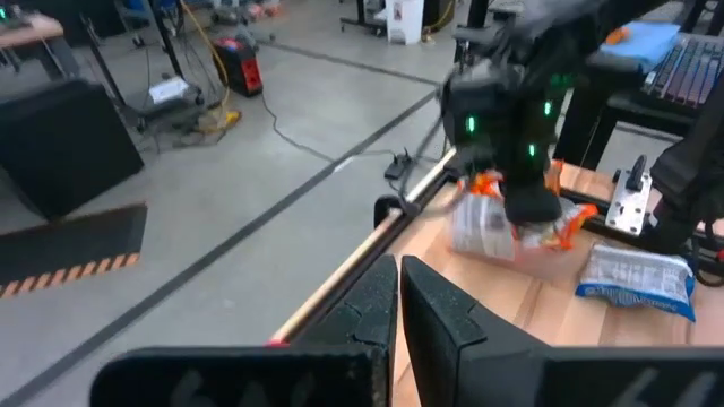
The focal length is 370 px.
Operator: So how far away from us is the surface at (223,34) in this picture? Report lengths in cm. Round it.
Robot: 431 cm
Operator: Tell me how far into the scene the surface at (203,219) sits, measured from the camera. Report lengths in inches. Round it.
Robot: 80 in
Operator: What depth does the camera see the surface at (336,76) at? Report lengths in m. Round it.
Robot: 3.54 m
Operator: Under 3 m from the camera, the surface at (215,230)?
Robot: Yes
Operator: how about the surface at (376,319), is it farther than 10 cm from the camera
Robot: No
